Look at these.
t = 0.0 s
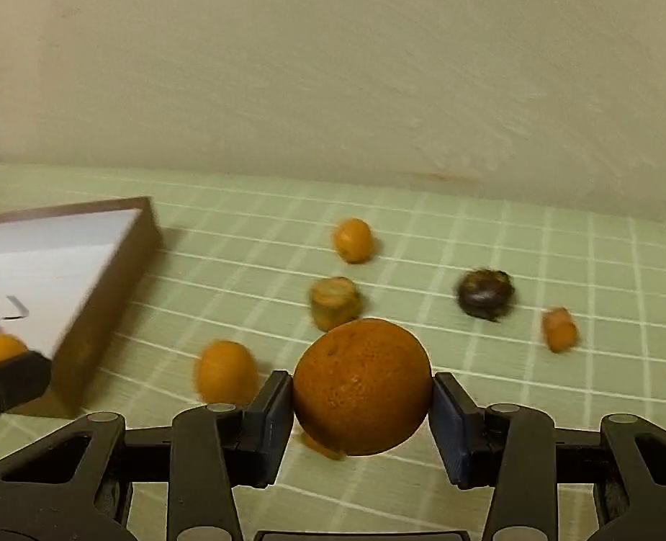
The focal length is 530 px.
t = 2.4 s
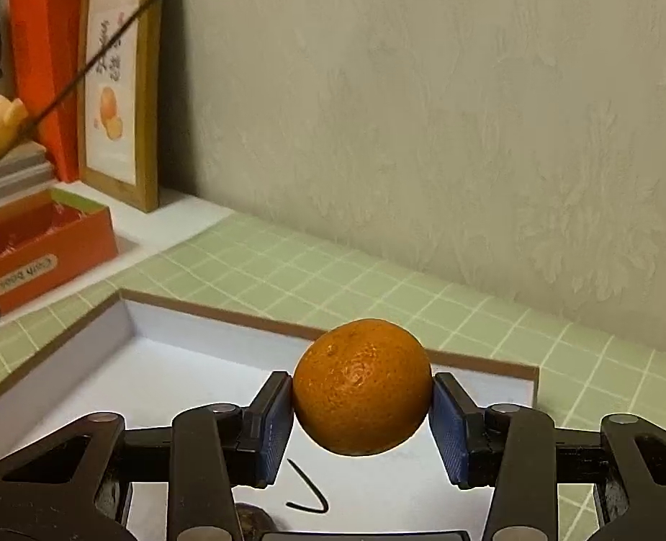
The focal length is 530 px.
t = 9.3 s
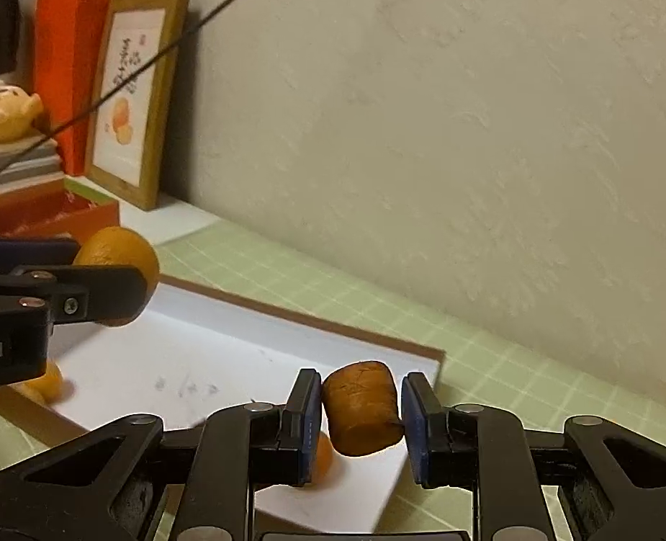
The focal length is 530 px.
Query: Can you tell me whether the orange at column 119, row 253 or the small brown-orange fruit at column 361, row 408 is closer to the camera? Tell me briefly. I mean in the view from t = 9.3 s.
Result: The small brown-orange fruit is in front.
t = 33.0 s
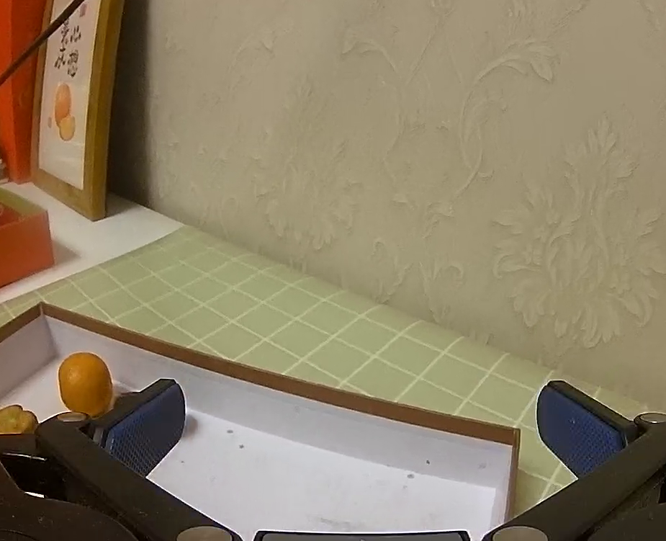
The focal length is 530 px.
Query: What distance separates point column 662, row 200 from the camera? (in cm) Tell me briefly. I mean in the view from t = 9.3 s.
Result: It's 41.6 centimetres away.
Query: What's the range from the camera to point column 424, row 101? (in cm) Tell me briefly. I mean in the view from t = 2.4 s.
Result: Point column 424, row 101 sits about 46.4 centimetres away.
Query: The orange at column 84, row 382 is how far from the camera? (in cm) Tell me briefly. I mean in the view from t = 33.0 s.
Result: Close to 29.6 centimetres.
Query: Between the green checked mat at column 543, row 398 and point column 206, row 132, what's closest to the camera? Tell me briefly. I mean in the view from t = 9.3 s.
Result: The green checked mat at column 543, row 398 is the nearer one.
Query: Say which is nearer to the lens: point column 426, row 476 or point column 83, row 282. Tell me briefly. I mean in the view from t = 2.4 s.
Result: That's point column 426, row 476.
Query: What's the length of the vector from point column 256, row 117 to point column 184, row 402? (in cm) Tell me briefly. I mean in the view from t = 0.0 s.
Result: Roughly 33.2 centimetres.
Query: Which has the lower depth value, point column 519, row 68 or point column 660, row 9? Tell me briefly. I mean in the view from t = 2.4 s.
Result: Point column 660, row 9, by the look of it.
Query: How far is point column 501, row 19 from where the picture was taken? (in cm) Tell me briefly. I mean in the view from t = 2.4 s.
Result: Point column 501, row 19 sits about 38.3 centimetres away.
